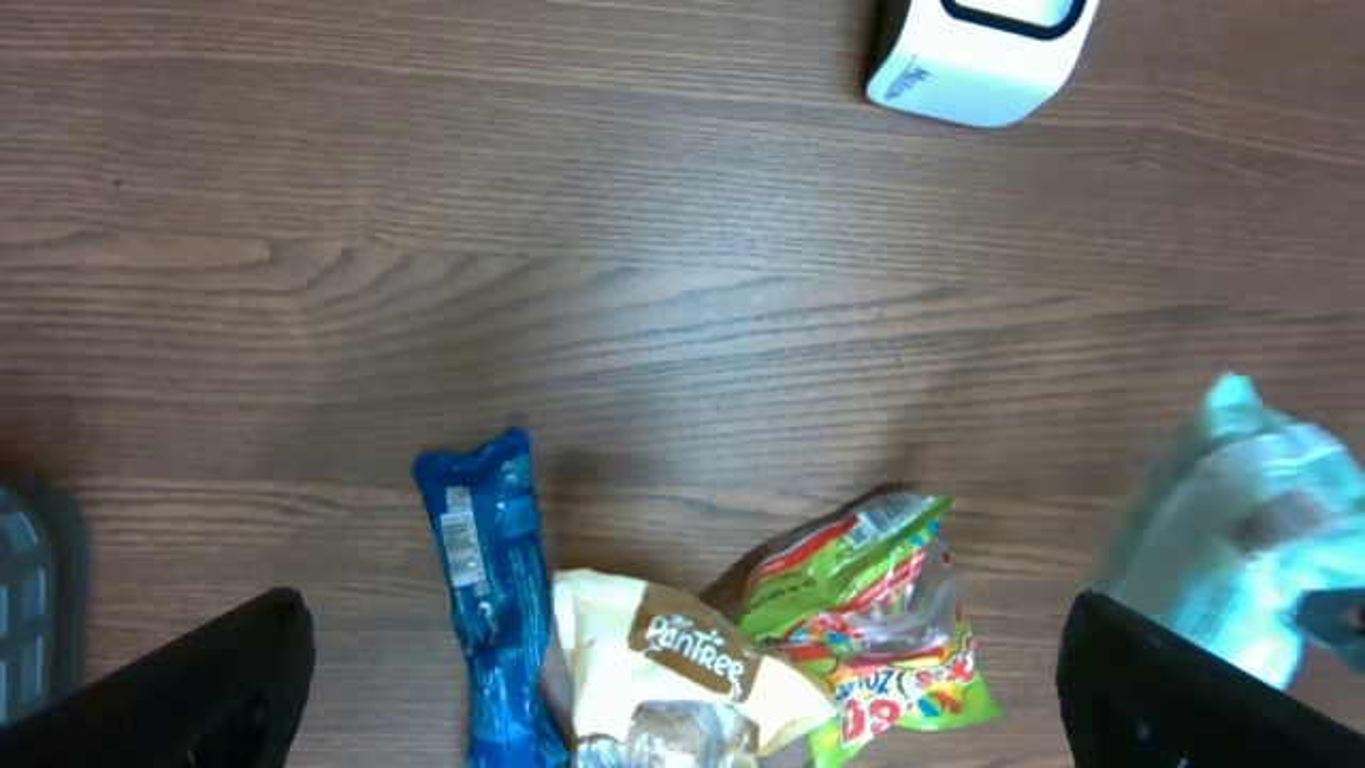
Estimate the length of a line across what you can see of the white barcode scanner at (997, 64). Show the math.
Physical size ≈ 9.4 cm
Endpoints: (873, 64), (1073, 64)
Apparent size = 1073 - 873 = 200 px
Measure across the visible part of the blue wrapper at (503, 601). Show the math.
Physical size ≈ 4.7 cm
Endpoints: (453, 608), (548, 595)
Apparent size = √((548 - 453)² + (608 - 595)²) = 96 px
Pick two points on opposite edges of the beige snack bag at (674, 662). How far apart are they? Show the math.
Physical size ≈ 11.9 cm
Endpoints: (565, 654), (795, 671)
Apparent size = √((795 - 565)² + (671 - 654)²) = 231 px
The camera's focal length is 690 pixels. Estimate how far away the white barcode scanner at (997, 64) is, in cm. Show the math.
Depth = focal length × physical size / apparent size = 690 × 9.4 / 200 = 32.4 cm
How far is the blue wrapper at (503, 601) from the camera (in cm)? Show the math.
Depth = focal length × physical size / apparent size = 690 × 4.7 / 96 = 33.8 cm
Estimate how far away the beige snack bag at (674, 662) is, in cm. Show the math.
Depth = focal length × physical size / apparent size = 690 × 11.9 / 231 = 35.5 cm
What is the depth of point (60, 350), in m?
0.341
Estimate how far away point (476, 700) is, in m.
0.336
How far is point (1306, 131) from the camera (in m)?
0.418
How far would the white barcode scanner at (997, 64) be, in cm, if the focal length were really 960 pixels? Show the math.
Depth = focal length × physical size / apparent size = 960 × 9.4 / 200 = 45.1 cm
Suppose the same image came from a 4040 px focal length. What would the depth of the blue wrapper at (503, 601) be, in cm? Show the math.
Depth = focal length × physical size / apparent size = 4040 × 4.7 / 96 = 197.8 cm
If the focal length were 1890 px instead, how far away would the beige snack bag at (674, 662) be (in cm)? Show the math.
Depth = focal length × physical size / apparent size = 1890 × 11.9 / 231 = 97.4 cm
